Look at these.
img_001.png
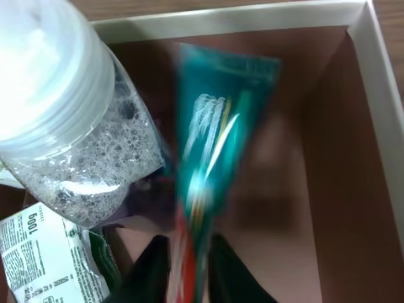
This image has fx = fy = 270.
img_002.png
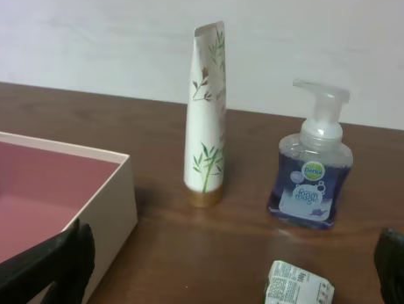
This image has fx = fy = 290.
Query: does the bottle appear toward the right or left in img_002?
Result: right
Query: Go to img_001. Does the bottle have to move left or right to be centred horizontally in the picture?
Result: right
